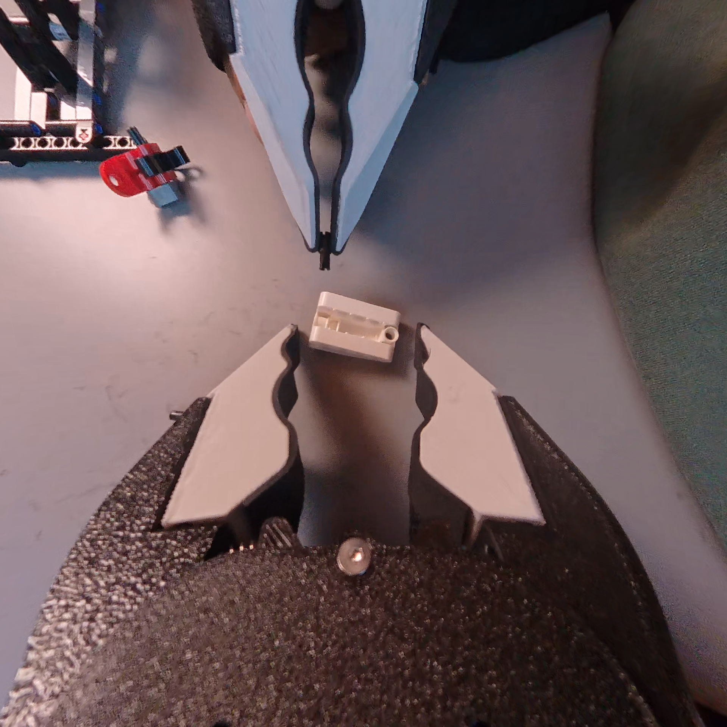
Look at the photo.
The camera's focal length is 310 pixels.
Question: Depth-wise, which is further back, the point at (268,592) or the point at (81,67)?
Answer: the point at (81,67)

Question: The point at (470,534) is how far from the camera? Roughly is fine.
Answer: 0.07 m

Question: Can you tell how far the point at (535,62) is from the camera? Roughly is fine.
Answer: 0.19 m

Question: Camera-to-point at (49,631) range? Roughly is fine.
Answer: 0.05 m

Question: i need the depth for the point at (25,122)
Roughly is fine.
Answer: 0.15 m

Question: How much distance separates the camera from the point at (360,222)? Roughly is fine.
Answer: 0.17 m

